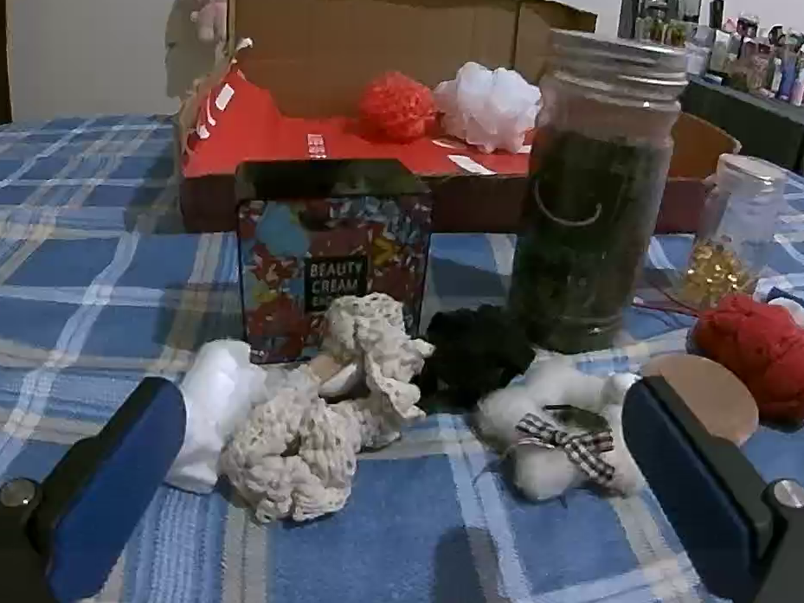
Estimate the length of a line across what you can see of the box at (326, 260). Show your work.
Actual size ≈ 6.8 cm
Edge pixels: (239, 262), (427, 258)
Size in the image = √((427 - 239)² + (262 - 258)²) = 188 px
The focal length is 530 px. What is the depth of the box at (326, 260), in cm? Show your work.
Distance = focal length · actual size / size in the image = 530 · 6.8 / 188 = 19.2 cm
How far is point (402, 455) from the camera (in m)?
0.157
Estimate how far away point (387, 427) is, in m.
0.156
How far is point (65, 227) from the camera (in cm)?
27.1
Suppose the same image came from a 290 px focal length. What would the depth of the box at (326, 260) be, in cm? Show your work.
Distance = focal length · actual size / size in the image = 290 · 6.8 / 188 = 10.5 cm
